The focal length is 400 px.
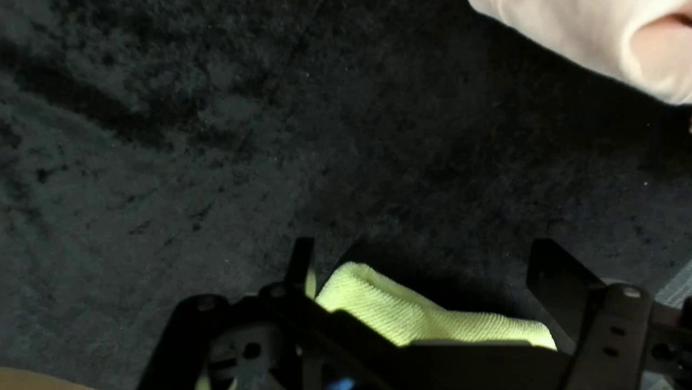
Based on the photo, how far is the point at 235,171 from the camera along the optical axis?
211mm

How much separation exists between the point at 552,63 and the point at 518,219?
0.271 ft

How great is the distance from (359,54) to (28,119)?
166 mm

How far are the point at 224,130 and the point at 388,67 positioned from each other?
0.087 m

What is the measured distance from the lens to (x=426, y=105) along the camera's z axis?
0.653ft

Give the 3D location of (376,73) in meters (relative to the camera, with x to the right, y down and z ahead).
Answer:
(0.015, -0.059, 0.193)

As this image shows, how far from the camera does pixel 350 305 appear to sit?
0.668 ft

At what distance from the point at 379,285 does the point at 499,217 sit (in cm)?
7.7

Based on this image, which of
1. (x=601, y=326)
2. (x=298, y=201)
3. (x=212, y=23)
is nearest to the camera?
(x=601, y=326)

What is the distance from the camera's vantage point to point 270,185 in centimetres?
21.4

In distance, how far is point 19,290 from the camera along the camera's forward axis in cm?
23.5

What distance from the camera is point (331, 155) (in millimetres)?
209

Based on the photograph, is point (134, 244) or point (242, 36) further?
point (134, 244)

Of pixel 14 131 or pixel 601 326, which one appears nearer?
pixel 601 326

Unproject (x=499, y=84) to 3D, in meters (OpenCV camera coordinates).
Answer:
(0.075, -0.054, 0.196)

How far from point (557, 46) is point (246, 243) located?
0.581ft

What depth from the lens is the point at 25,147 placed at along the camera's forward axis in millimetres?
204

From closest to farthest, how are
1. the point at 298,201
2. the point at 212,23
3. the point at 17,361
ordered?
the point at 212,23
the point at 298,201
the point at 17,361

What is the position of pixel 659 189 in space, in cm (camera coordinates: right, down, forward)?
(17.1, -0.3, 21.8)

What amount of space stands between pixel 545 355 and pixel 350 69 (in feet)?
0.482

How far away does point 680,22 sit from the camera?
126mm

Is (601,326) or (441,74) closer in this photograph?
(601,326)

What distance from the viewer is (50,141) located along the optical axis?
0.665ft
